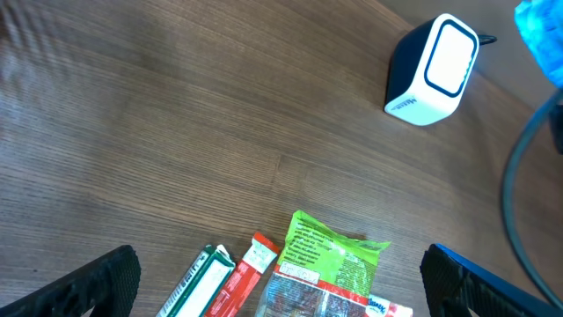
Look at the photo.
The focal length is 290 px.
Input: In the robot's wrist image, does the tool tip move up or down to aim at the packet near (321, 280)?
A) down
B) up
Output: A
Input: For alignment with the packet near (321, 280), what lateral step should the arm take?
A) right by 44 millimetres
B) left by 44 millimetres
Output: A
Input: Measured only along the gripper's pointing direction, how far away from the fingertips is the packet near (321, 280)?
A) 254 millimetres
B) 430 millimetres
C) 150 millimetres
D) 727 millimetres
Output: C
